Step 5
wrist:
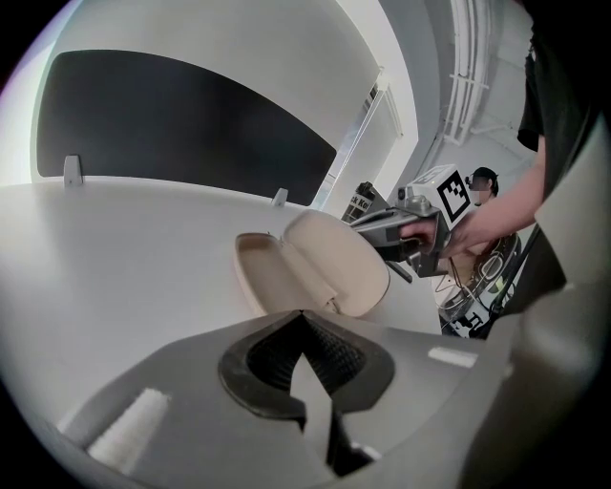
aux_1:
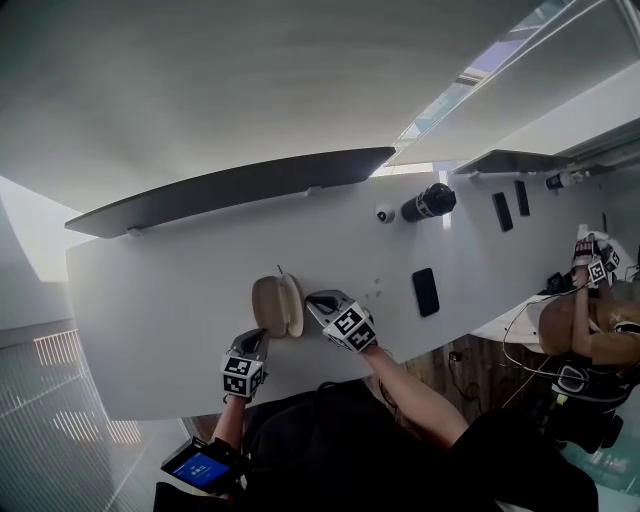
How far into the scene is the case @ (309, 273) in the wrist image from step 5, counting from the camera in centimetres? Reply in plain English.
Roughly 19.5 cm from the viewpoint.
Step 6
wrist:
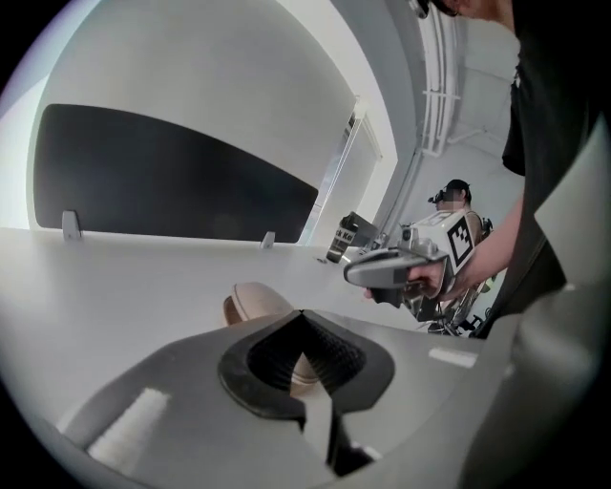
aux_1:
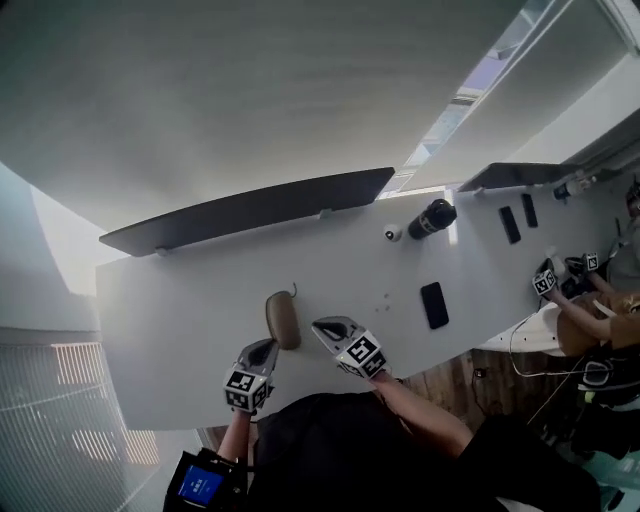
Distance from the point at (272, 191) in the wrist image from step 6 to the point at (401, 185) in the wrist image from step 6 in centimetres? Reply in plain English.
Just about 271.1 cm.
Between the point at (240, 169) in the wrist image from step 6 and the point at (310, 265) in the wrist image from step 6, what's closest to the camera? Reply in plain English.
The point at (240, 169) in the wrist image from step 6 is in front.
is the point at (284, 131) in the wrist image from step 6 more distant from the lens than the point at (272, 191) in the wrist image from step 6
Yes
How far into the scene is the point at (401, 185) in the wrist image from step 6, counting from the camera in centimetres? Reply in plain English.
220.1 cm or so.
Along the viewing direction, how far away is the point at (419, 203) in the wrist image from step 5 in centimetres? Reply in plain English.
About 15.8 cm from the camera.
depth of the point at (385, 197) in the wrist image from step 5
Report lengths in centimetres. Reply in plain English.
Approximately 138.3 cm.
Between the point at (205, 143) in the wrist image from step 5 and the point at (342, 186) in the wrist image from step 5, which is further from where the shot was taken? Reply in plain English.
The farther one is the point at (342, 186) in the wrist image from step 5.
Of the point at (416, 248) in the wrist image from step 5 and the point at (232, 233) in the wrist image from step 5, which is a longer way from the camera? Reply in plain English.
The farther one is the point at (232, 233) in the wrist image from step 5.
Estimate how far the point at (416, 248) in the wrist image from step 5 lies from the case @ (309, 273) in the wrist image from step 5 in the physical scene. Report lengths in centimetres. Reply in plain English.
Looks like 16.3 cm.
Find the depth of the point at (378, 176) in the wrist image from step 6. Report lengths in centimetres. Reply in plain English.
It's roughly 145.3 cm from the lens.
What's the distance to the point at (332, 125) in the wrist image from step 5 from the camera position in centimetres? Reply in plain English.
Approximately 61.1 cm.
